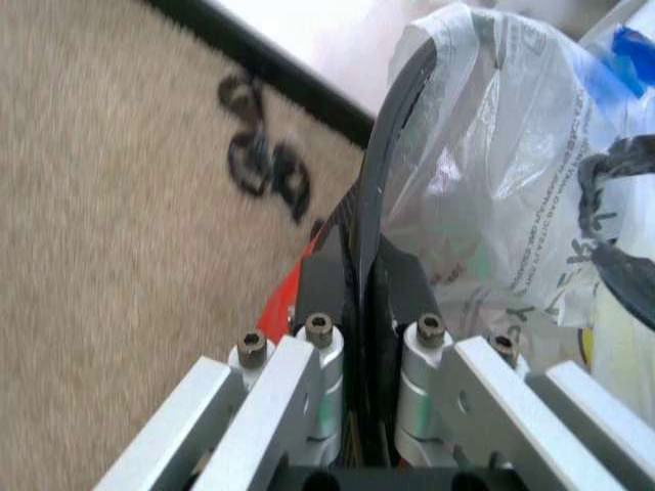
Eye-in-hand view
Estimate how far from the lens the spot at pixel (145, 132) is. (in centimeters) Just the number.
36.6

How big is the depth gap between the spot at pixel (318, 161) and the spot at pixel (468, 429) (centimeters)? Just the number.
38.4

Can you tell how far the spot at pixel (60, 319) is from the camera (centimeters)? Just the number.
29.5

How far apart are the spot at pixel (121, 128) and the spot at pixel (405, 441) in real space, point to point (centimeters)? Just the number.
38.4

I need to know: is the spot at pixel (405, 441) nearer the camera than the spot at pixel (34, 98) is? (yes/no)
Yes.

